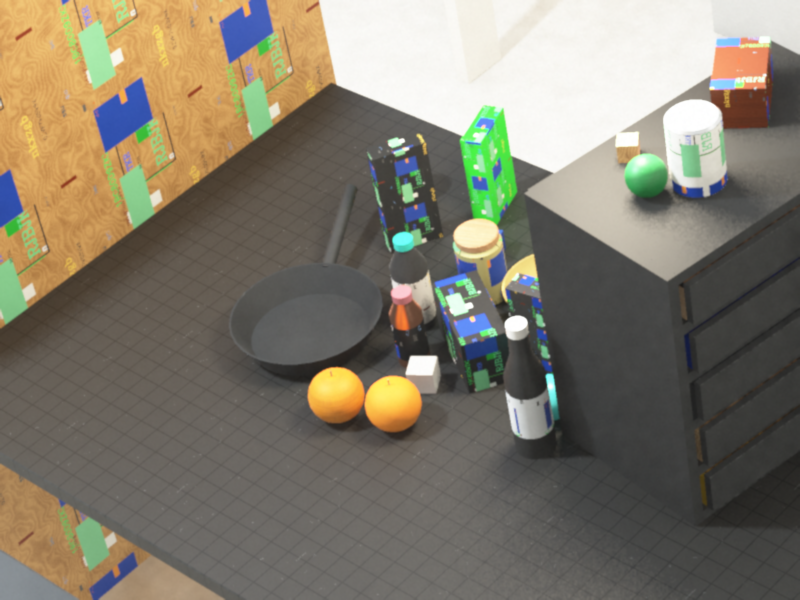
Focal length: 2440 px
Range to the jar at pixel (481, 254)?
The distance from the camera to the jar at pixel (481, 254) is 12.1 feet.
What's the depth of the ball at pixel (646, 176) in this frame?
The scene depth at the ball at pixel (646, 176) is 10.4 feet.
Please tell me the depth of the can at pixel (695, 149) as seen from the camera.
The scene depth at the can at pixel (695, 149) is 10.3 feet.
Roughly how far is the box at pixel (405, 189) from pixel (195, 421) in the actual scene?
The distance of the box at pixel (405, 189) from pixel (195, 421) is about 1.7 feet.
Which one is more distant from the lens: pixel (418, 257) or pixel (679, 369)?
Of pixel (418, 257) and pixel (679, 369), the one sitting further away is pixel (418, 257).
